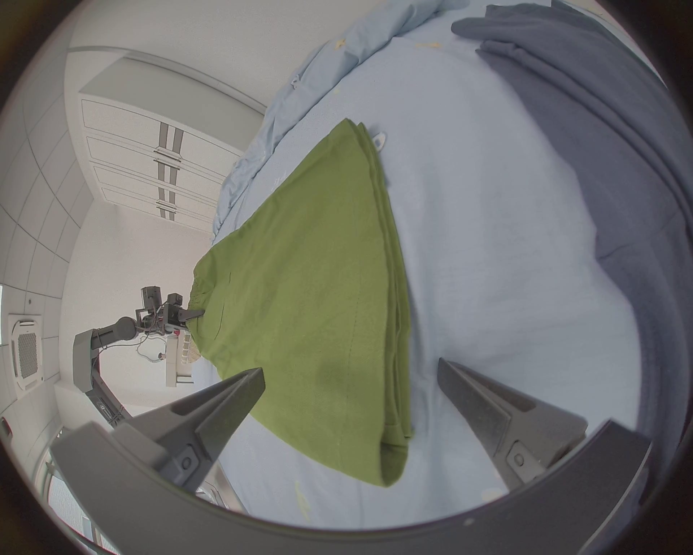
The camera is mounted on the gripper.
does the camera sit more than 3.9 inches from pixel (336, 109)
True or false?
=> true
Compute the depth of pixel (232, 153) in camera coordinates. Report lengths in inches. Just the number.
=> 40.2
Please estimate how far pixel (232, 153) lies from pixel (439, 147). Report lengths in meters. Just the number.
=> 1.463
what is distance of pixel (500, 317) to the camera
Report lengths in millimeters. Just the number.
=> 66
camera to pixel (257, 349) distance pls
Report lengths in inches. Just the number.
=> 7.0
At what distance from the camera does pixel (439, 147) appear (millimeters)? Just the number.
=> 105
